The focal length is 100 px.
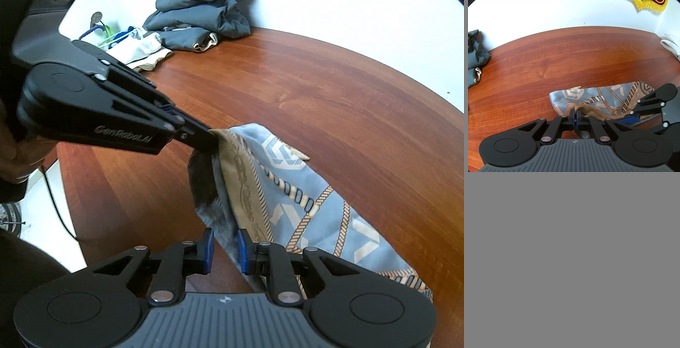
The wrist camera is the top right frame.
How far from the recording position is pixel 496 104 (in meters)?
0.239

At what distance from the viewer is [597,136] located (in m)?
0.064

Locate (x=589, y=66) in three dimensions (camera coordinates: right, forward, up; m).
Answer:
(0.046, 0.341, 0.076)

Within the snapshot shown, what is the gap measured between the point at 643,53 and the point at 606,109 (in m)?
0.410

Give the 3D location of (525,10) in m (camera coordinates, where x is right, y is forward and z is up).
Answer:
(-0.257, 0.338, 0.393)

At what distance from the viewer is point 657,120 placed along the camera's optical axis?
0.767 ft

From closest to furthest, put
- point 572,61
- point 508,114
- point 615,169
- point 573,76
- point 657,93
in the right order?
1. point 615,169
2. point 657,93
3. point 508,114
4. point 573,76
5. point 572,61

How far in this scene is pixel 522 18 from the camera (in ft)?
1.212

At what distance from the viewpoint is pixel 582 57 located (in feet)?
1.196

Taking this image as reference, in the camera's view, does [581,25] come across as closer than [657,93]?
No

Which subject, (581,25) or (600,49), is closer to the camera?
(600,49)

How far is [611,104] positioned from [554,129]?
8.61 inches

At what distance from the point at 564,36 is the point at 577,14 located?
171 mm

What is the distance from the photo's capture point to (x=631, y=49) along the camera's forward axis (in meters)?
0.431

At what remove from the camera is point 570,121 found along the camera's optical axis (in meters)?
0.102

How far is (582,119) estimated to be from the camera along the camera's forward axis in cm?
10.8

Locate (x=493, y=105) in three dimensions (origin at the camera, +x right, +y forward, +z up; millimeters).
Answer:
(-269, 237, -57)

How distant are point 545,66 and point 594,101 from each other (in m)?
0.206

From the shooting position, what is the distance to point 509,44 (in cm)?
42.2

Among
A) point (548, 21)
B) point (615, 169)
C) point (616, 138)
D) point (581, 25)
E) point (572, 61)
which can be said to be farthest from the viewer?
point (581, 25)

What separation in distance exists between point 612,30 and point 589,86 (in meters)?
0.495

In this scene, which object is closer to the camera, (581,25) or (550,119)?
(550,119)

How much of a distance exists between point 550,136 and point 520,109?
0.738 ft
